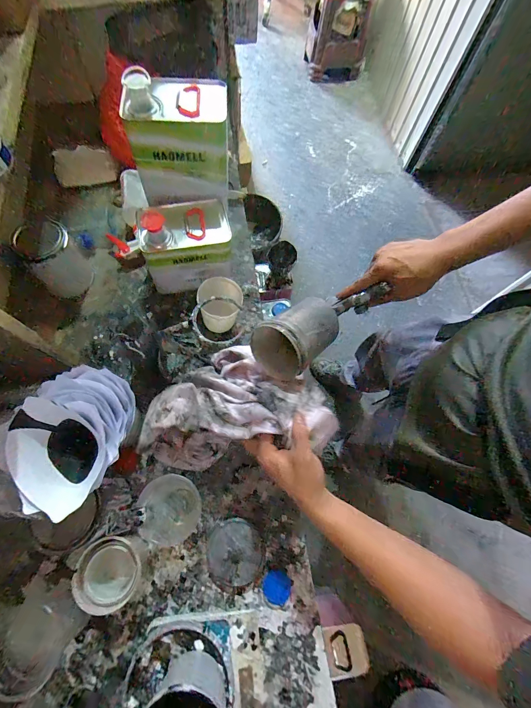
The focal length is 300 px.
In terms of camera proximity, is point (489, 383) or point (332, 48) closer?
point (489, 383)

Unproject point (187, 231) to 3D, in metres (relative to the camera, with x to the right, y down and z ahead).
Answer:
(-0.154, -0.235, 0.571)

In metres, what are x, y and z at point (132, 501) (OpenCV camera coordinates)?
(-0.236, 0.261, 0.499)

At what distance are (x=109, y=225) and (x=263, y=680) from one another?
3.065ft

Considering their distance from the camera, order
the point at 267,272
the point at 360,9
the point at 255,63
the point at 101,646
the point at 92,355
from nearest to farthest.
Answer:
the point at 101,646 < the point at 92,355 < the point at 267,272 < the point at 360,9 < the point at 255,63

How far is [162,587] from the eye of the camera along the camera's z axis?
470 mm

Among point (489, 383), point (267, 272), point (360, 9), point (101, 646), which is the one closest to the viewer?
point (489, 383)

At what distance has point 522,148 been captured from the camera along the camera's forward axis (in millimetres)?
1144

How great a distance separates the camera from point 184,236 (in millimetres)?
565

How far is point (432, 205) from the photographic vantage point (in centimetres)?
175.9

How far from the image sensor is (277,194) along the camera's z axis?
1.736 metres

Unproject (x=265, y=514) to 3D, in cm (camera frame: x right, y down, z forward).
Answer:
(-0.4, 29.2, 53.2)

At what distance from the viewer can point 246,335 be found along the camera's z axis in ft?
2.173

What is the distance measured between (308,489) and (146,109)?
0.632 meters

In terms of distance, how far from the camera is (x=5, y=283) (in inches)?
21.17

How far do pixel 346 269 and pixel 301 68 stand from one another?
1.600 m

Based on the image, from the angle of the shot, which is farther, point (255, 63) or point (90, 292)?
point (255, 63)

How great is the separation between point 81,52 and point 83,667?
46.95 inches

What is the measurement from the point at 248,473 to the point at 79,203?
0.713 meters

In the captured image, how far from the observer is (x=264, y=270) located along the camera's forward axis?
91.6 cm

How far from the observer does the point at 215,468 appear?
54.9cm

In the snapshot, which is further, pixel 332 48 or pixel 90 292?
pixel 332 48

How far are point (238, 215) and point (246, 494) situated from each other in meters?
0.696
